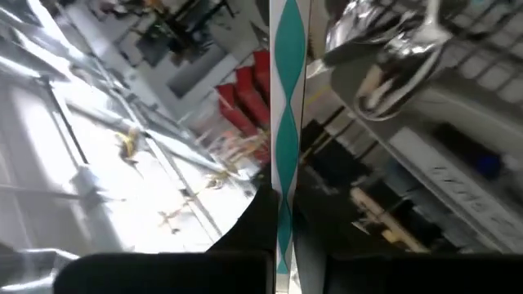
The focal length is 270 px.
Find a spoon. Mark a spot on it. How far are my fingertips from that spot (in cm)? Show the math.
Where the fingertips would meet: pixel (288, 196), depth ≈ 11.0 cm
Spoon: pixel (409, 56), depth ≈ 12.5 cm
Forward = object depth - fingertip depth = 12.5 - 11.0 = 1.5 cm
Right of the fingertips ≈ 6.0 cm
Down from the fingertips ≈ -6.3 cm
Total distance = sqrt(forward^2 + right^2 + down^2) = sqrt(1.5^2 + 6.0^2 + (-6.3)^2) = 8.8 cm
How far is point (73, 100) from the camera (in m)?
3.505
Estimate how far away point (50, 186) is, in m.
2.704
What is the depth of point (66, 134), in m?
3.144
